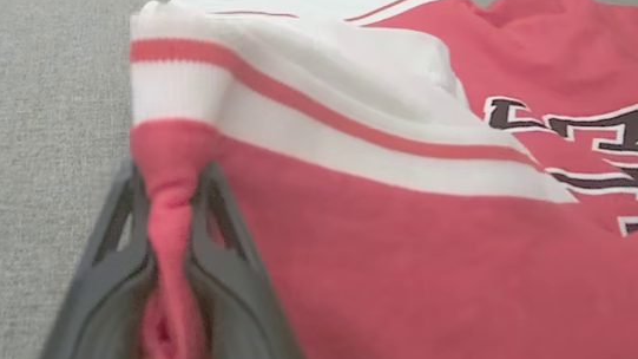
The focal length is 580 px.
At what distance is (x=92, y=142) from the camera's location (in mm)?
204

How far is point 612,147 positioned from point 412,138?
0.387 ft

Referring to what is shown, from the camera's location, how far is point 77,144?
0.202m

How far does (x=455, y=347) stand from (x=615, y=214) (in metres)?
0.101

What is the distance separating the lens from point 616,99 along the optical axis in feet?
0.870

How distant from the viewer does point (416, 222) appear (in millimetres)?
148

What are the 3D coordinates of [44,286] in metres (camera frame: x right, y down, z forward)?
(-0.080, 0.032, 0.160)

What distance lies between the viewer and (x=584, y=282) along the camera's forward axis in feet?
0.525

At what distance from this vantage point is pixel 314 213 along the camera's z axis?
0.135 metres

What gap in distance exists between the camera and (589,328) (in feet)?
0.511

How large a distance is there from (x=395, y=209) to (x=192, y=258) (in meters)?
0.075

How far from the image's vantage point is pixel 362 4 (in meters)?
0.308

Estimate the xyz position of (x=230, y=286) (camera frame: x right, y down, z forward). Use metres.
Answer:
(-0.011, 0.014, 0.075)

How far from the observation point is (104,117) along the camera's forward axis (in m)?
0.215

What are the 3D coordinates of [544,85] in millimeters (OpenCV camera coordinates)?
(91, -40, 266)
